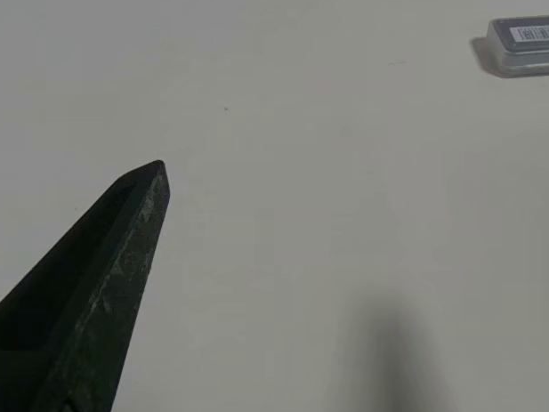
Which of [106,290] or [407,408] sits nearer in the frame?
[106,290]

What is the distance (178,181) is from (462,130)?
132 mm

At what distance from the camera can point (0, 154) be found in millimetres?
282

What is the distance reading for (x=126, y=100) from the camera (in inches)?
11.83

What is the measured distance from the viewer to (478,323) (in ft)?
0.640

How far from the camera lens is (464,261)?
0.213 m

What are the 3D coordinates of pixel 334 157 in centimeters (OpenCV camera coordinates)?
(2.7, -2.2, 25.6)

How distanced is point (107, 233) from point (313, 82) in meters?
0.213

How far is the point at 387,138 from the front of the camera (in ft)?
0.858

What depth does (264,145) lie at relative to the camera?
0.267 m

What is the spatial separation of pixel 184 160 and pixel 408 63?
12.9cm

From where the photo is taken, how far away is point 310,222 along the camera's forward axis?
0.234m

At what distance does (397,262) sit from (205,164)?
0.324ft

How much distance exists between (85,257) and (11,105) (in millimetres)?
246

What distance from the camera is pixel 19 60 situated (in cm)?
33.7

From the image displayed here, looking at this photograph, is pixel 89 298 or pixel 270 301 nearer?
pixel 89 298

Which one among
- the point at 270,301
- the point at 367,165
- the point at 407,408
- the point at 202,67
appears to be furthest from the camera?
the point at 202,67

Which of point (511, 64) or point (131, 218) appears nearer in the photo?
point (131, 218)

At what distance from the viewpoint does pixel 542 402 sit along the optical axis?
0.175 metres

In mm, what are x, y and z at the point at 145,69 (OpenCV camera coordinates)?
(-70, -75, 318)

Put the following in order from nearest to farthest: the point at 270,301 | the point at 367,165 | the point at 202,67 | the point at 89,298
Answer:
the point at 89,298 < the point at 270,301 < the point at 367,165 < the point at 202,67

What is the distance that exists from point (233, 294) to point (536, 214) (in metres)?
0.124

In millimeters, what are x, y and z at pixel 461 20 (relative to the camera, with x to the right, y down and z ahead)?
(109, -108, 321)
